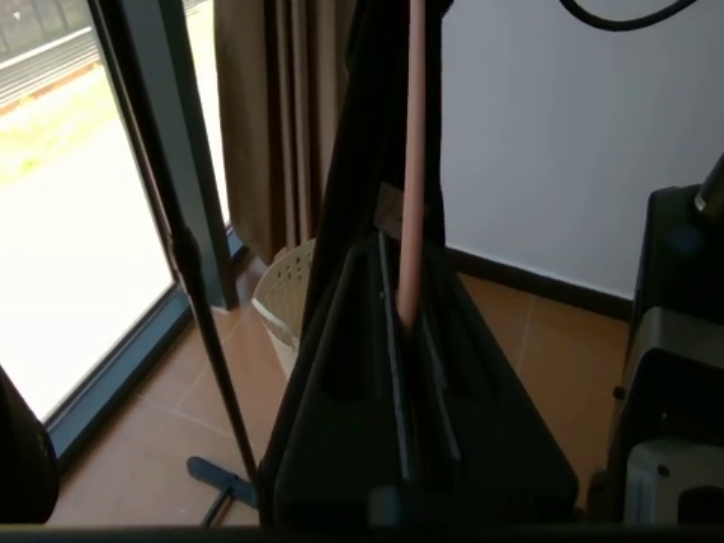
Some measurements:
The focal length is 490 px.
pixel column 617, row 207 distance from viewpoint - 1.33 meters
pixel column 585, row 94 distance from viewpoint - 1.18 meters
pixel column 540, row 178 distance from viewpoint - 1.37 meters
